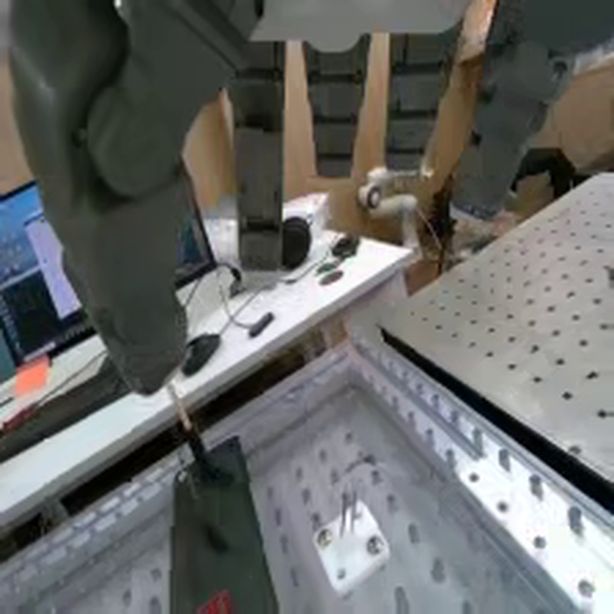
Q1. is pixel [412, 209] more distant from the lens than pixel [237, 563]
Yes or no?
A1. yes

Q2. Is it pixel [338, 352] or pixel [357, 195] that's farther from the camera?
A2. Pixel [357, 195] is farther.

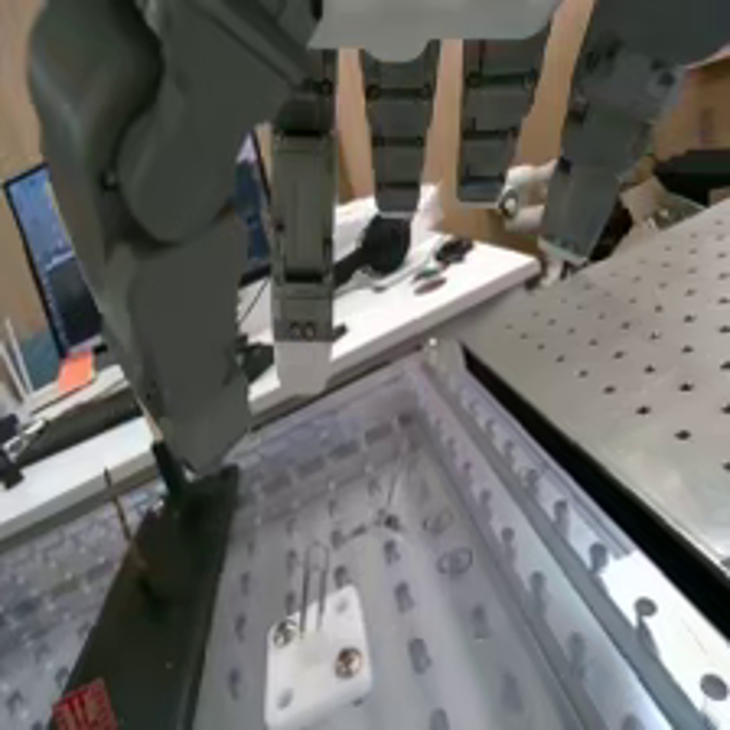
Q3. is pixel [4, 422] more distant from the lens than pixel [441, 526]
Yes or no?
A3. yes

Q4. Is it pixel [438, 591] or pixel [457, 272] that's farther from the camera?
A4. Pixel [457, 272] is farther.

